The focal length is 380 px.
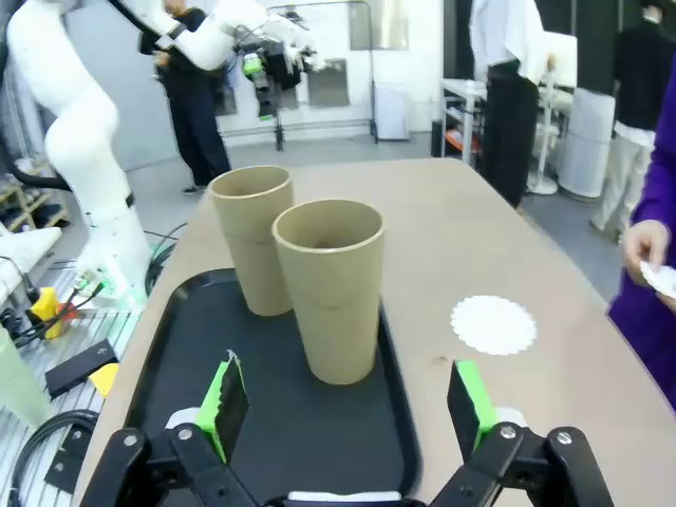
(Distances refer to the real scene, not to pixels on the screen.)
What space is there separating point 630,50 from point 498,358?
2.33m

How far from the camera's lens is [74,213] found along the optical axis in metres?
2.91

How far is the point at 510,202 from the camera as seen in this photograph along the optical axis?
2180mm

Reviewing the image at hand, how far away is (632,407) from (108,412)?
531 millimetres

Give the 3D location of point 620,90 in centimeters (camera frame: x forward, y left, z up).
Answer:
(173.8, -170.1, 106.5)

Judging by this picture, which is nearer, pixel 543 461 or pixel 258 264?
pixel 543 461

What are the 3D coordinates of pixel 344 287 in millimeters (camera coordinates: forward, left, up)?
(273, -1, -17)

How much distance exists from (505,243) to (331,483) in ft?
1.42

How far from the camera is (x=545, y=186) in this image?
2.71 meters

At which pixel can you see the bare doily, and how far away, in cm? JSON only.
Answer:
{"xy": [493, 323], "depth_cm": 40.9}

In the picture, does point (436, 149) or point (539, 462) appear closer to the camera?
point (539, 462)

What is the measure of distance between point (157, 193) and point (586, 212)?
3.52 metres

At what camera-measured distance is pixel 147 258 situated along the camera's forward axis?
0.73m

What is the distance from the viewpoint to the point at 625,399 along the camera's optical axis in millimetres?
298

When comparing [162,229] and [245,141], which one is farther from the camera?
[245,141]

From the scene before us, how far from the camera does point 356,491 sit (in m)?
0.26

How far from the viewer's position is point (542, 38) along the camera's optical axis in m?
1.57

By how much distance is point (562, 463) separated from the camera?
0.248 ft
